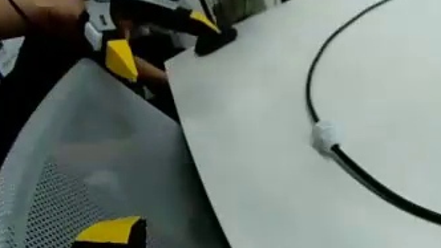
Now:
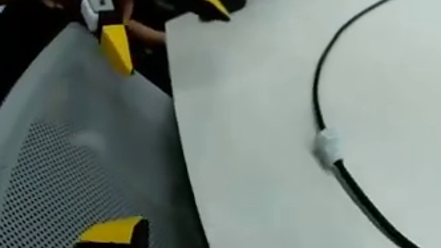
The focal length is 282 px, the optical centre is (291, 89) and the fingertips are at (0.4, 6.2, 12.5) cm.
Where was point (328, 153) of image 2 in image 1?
[324, 140]
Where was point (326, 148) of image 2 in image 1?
[322, 136]
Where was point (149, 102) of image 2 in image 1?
[159, 130]
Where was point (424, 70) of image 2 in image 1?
[409, 64]
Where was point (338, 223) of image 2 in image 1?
[341, 204]
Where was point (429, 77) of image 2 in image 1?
[415, 69]
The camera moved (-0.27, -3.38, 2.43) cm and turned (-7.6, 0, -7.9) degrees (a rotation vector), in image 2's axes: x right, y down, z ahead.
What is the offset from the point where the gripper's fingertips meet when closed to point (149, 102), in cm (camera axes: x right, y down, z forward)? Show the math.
Match in image 1: (159, 130)
Lens distortion: noticeable, but triangulation still works here
Corrected for the turn = (159, 130) rotated by (7.6, 0, 7.9) degrees = (158, 74)
Parallax in y = 74 - 102 = -28 px
Pixels from centre = 74 - 89 = -15 px
Depth = (focal length * move down - pixels from centre * move ahead) / parallax = (282 * (-3.38) - (-15) * 2.43) / (-28) = (-953.16 - (-36.45)) / (-28) = -916.71 / (-28) = 32.7 cm
Right of the camera ≈ -18.1 cm
Down from the camera ≈ 1.7 cm
From the fingertips = (right, down, depth) - fingertips = (-18.1, 1.7, 32.7) - (0.4, 6.2, 12.5) = (-18.5, -4.5, 20.2) cm
Between the fingers? no
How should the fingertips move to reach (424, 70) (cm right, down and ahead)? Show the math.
Match in image 1: (409, 64)
Lens distortion: noticeable, but triangulation still works here
Corrected for the turn = (409, 64) rotated by (7.6, 0, 7.9) degrees = (416, 43)
Parallax in y = 43 - 70 = -27 px
Pixels from centre = 43 - 89 = -46 px
Depth = (focal length * move down - pixels from centre * move ahead) / parallax = (282 * (-3.38) - (-46) * 2.43) / (-27) = (-953.16 - (-111.78)) / (-27) = -841.38 / (-27) = 31.2 cm
Right of the camera ≈ 16.0 cm
Down from the camera ≈ -2.2 cm
From the fingertips = (right, down, depth) - fingertips = (16.0, -2.2, 31.2) - (0.4, 6.2, 12.5) = (15.6, -8.4, 18.7) cm
Between the fingers? no
